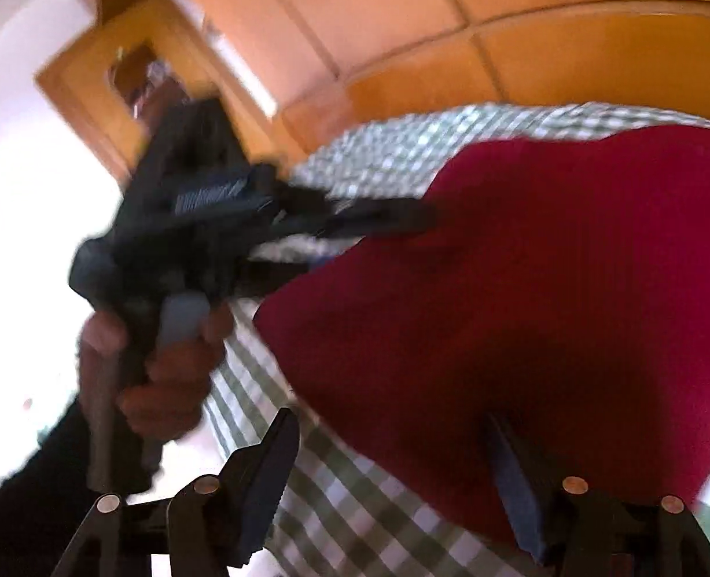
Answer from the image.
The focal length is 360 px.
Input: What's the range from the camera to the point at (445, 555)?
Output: The camera is 11.7 cm from the point at (445, 555).
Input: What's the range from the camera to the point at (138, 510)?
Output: The camera is 6.3 cm from the point at (138, 510).
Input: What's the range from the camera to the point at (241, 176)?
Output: The camera is 12.4 cm from the point at (241, 176).
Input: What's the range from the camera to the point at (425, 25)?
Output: The camera is 45.8 cm from the point at (425, 25).
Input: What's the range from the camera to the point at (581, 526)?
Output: The camera is 4.9 cm from the point at (581, 526).
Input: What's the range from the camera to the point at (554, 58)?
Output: The camera is 35.5 cm from the point at (554, 58).
